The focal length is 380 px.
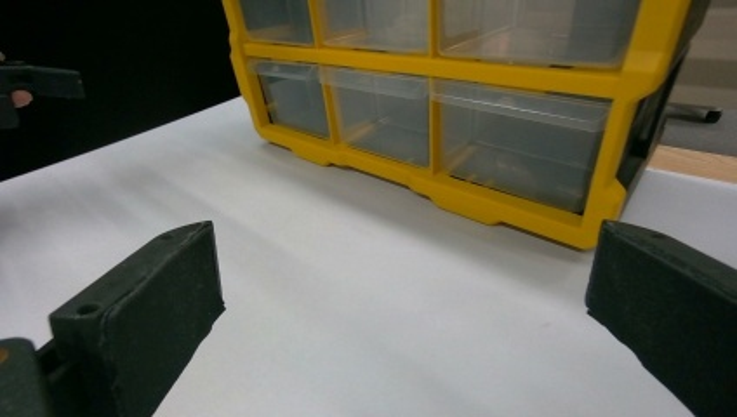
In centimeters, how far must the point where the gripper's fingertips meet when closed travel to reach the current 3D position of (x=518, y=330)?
13.9

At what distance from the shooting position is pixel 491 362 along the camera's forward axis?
0.197m

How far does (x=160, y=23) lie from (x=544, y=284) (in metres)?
1.508

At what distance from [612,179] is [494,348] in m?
0.121

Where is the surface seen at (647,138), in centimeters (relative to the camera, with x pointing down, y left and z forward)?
(-4.8, -19.2, 25.7)

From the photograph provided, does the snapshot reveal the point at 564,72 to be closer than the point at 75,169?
Yes

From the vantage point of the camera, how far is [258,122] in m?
0.458

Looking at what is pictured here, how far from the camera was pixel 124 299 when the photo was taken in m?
0.061

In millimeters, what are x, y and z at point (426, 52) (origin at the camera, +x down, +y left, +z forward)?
(-111, -42, 270)

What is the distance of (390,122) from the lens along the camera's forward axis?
331mm

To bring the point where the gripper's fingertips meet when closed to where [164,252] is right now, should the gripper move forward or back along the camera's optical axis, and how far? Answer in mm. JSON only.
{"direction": "back", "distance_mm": 38}

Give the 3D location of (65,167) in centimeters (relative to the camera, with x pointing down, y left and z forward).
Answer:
(-5.2, 39.2, 48.5)

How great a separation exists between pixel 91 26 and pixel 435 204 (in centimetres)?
135.5

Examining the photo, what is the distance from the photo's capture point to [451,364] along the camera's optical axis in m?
0.199

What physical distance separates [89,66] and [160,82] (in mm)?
217

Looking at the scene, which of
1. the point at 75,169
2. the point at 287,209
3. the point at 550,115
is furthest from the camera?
the point at 75,169

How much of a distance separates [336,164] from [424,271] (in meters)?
0.175

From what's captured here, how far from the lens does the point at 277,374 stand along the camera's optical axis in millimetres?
206

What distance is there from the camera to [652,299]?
0.203 feet

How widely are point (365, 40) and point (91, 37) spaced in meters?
1.280

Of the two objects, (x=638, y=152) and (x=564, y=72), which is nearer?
(x=564, y=72)

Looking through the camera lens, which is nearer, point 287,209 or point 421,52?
point 421,52

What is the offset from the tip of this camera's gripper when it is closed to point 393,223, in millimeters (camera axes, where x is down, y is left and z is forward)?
(6, -12, 196)

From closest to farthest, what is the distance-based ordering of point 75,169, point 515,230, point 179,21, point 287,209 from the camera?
point 515,230 < point 287,209 < point 75,169 < point 179,21

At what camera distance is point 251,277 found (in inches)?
10.80

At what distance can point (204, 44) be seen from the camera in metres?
1.427

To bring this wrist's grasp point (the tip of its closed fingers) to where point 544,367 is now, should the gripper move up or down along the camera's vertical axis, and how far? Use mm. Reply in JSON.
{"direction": "down", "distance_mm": 75}
